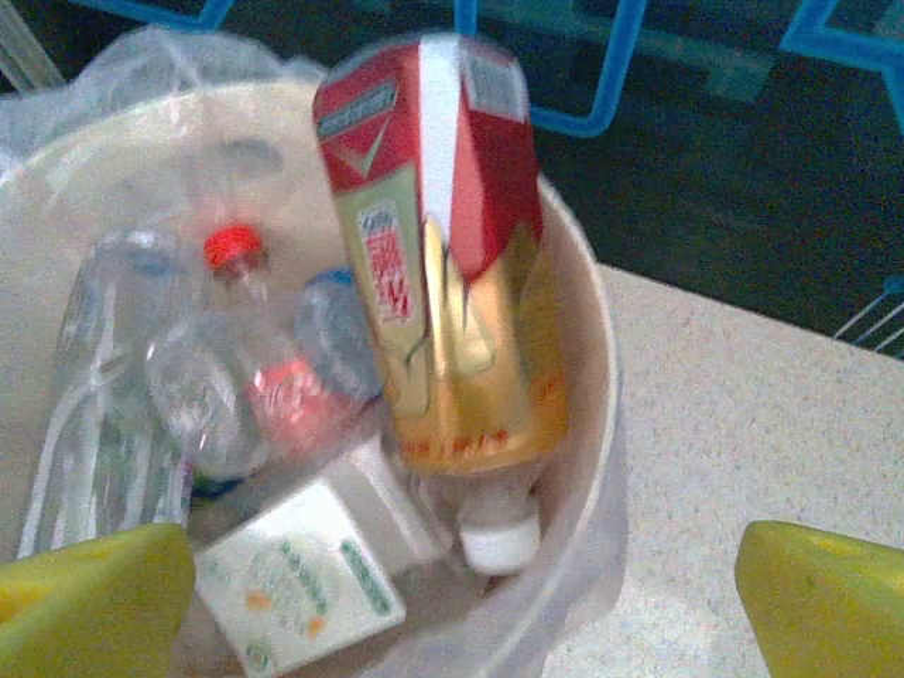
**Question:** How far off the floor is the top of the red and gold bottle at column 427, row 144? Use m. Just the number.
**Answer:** 0.355

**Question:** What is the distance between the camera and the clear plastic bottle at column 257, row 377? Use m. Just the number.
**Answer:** 0.193

